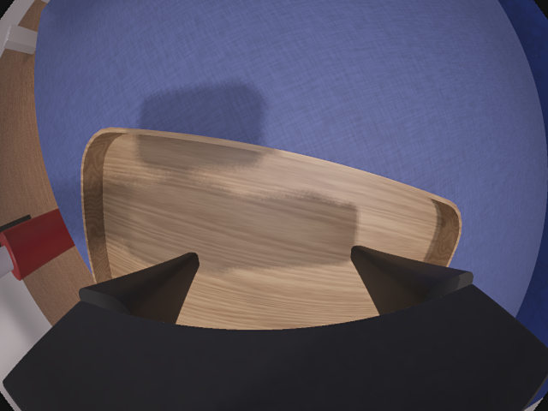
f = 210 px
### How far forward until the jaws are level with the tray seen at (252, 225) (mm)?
10 millimeters.

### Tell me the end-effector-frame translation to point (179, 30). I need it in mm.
Left by 61 millimeters, up by 143 millimeters, forward by 11 millimeters.

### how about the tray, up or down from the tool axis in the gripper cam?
Up.

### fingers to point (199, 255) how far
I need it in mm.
49 millimeters.

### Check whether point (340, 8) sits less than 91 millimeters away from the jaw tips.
No.

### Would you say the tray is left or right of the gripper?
Left.

